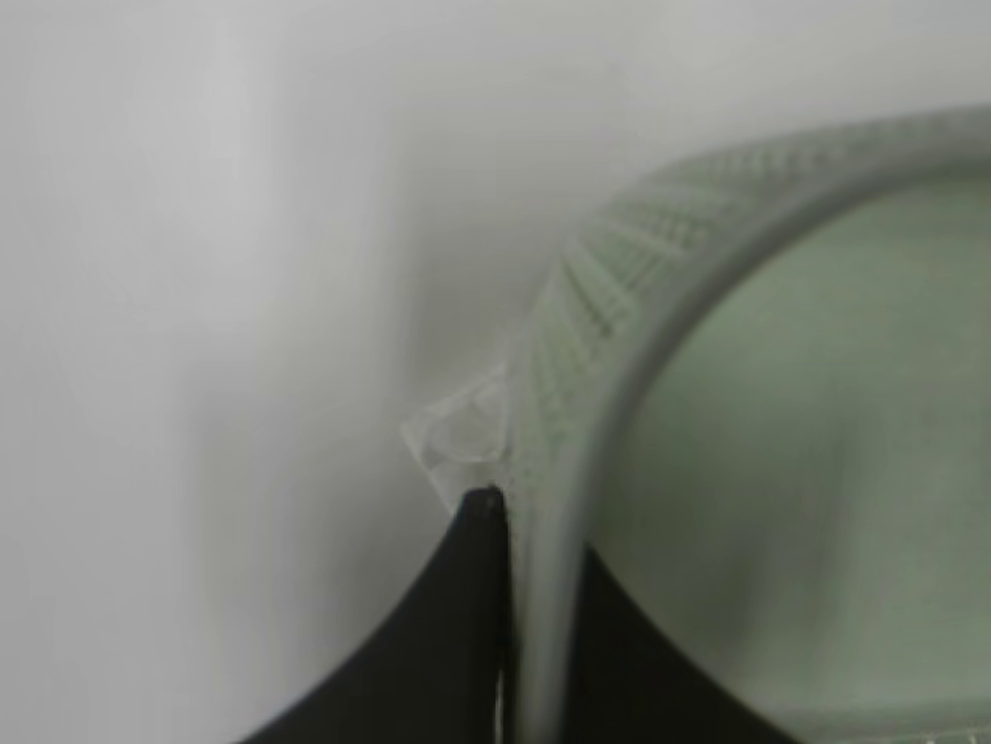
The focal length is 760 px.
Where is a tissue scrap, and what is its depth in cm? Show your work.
Pixel: (457, 442)
Endpoints: (449, 396), (501, 476)
Size in pixels = sqrt((501 - 449)**2 + (476 - 396)**2) = 95 px
Actual size ~ 2.3 cm
Depth = focal length * actual size / size in pixels = 760 * 2.3 / 95 = 18.4 cm
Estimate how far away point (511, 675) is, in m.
0.10
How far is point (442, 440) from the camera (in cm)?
18.2
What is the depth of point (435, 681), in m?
0.07
